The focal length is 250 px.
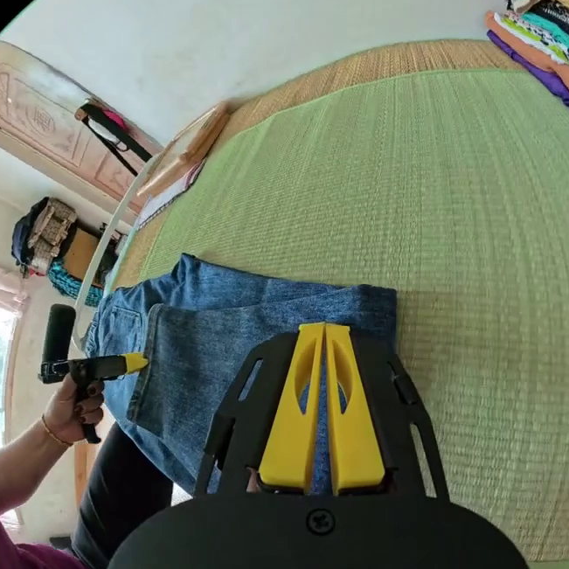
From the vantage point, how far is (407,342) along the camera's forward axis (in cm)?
20.5

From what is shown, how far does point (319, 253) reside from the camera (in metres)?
0.32

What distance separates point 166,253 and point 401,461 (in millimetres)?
692

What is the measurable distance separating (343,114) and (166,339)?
542 mm

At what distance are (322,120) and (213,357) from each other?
1.715 ft

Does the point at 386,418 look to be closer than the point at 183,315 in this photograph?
Yes

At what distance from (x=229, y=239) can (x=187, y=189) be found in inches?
17.19

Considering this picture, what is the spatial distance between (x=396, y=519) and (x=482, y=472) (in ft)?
0.60

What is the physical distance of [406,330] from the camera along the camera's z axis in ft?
0.69

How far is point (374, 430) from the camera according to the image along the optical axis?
0.06 m

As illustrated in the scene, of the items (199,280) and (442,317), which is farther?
(199,280)

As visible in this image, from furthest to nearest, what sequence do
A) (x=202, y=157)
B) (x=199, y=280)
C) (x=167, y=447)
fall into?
(x=202, y=157) → (x=199, y=280) → (x=167, y=447)

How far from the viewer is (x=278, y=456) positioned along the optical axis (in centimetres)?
5.7

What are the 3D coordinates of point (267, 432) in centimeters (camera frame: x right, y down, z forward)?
(-0.6, 4.4, 6.5)

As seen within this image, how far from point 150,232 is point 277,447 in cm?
92.4

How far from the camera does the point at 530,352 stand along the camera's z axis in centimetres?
13.4

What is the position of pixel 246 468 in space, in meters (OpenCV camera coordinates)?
(-0.012, 0.049, 0.054)

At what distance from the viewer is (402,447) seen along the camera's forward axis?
0.05 meters

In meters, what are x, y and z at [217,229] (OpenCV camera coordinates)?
(-0.142, -0.117, 0.513)

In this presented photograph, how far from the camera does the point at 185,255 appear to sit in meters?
0.48

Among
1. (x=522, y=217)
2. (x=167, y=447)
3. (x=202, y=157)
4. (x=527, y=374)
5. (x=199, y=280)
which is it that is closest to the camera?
(x=527, y=374)

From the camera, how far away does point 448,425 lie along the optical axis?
149 mm

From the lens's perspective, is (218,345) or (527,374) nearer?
(527,374)
